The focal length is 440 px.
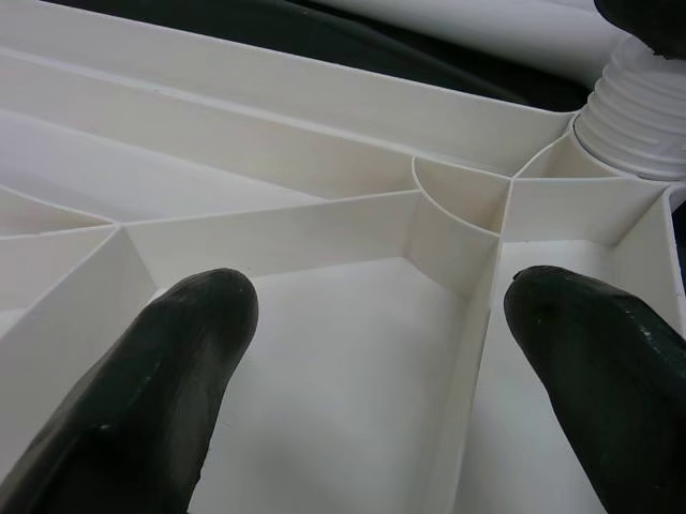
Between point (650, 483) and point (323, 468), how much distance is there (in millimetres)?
81

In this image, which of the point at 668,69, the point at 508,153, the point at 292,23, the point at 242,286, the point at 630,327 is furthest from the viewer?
the point at 292,23

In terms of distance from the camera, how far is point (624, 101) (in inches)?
6.49

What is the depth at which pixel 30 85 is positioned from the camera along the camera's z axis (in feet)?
0.736

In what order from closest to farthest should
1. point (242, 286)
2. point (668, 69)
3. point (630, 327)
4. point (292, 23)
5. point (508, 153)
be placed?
1. point (630, 327)
2. point (242, 286)
3. point (668, 69)
4. point (508, 153)
5. point (292, 23)

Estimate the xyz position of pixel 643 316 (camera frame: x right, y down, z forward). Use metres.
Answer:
(0.045, 0.009, 0.066)

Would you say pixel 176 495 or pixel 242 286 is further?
pixel 242 286

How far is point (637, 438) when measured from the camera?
0.064 m

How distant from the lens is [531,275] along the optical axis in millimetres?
92

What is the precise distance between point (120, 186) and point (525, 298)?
0.186 m

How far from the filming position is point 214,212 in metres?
0.193

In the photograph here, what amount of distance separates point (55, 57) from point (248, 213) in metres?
0.180

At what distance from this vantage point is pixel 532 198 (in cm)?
17.1

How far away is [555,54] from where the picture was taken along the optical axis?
0.851 ft

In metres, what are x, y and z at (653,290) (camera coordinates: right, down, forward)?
(0.105, 0.012, 0.150)

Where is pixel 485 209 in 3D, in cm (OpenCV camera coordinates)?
(5.4, -1.9, 17.4)

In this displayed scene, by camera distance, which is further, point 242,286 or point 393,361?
point 393,361

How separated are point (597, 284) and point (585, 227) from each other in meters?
0.123

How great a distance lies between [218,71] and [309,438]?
0.182 m

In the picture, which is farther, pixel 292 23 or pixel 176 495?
pixel 292 23

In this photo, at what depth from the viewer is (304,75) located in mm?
208

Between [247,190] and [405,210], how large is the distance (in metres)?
0.081

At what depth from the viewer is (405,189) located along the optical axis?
18.4 centimetres
